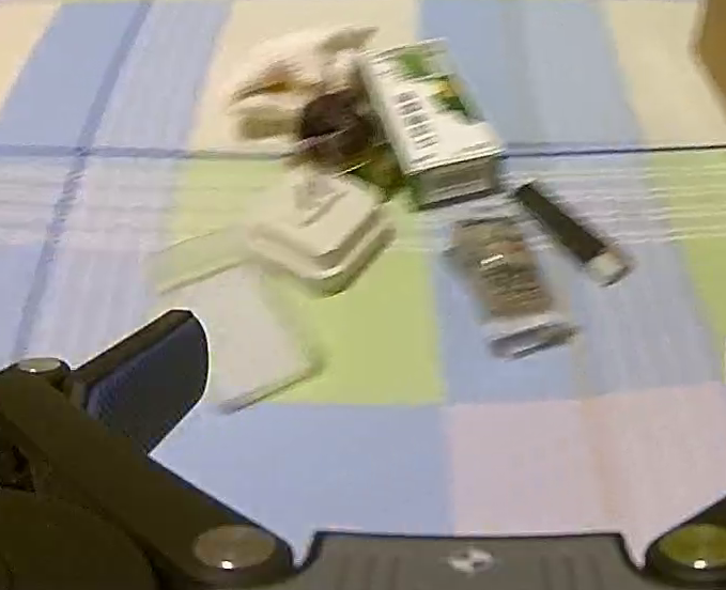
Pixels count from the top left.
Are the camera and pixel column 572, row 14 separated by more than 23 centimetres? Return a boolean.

true

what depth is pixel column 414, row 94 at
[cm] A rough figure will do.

47 centimetres

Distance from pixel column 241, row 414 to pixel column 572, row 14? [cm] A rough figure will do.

40 centimetres

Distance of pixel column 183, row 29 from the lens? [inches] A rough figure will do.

22 inches

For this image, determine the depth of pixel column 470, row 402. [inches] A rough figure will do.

15 inches

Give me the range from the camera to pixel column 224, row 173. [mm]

475 millimetres

